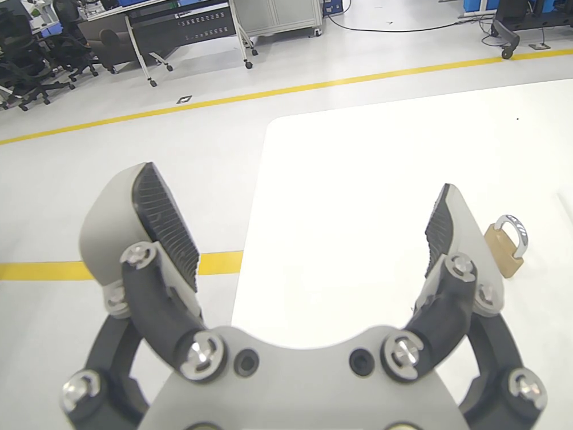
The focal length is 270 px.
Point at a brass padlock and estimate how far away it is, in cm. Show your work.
Pixel: (508, 256)
Edges: (498, 219), (520, 266)
Size in the image = √((520 - 498)² + (266 - 219)²) = 52 px
Physical size ≈ 4.7 cm
Distance = focal length · physical size / size in the image = 270 · 4.7 / 52 = 24.4 cm
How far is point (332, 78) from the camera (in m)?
2.22
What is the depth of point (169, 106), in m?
2.38
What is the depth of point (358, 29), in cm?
298.0
